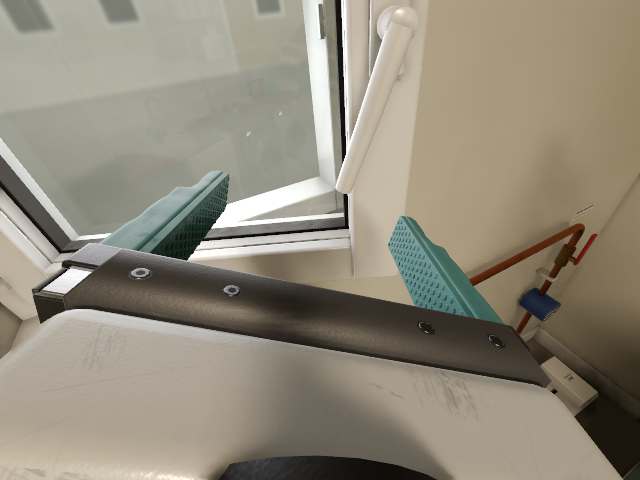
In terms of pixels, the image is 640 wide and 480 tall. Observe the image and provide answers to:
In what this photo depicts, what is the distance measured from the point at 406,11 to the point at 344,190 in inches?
4.90

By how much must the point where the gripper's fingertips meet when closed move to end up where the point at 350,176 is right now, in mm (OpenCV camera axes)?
(29, -35, 51)

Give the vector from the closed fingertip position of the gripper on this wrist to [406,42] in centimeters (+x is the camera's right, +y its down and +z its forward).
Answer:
(5.8, -10.5, -0.8)

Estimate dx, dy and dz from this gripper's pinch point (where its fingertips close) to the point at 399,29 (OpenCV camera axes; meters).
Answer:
(0.053, -0.110, -0.012)

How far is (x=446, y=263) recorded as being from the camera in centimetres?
13.7

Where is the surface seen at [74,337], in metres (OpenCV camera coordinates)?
(-0.041, 0.016, 0.047)

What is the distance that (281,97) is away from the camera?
2.018m

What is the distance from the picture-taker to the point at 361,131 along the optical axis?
0.693 feet

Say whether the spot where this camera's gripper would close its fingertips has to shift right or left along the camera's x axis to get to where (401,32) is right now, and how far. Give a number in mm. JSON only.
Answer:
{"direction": "right", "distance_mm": 54}

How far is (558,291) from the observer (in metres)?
1.425

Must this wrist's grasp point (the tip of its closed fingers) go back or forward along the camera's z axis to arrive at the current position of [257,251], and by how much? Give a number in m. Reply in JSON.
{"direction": "forward", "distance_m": 0.171}

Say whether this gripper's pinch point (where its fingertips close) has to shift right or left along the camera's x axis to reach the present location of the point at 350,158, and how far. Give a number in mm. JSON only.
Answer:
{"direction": "right", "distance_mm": 28}

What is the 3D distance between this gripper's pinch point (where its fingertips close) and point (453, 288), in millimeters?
97

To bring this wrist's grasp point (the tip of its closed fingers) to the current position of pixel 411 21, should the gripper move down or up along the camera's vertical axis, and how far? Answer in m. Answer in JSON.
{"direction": "up", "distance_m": 0.117}

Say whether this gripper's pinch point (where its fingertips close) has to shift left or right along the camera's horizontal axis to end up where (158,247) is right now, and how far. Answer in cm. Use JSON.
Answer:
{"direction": "left", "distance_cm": 5.0}

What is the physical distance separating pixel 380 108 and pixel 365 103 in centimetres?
1.1

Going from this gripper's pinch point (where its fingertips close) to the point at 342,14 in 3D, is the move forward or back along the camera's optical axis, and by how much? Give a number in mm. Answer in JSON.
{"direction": "forward", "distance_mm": 45}

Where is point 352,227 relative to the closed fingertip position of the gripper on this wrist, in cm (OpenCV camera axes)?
(4.2, 0.4, 14.6)

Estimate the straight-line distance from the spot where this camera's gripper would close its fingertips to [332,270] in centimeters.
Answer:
19.8
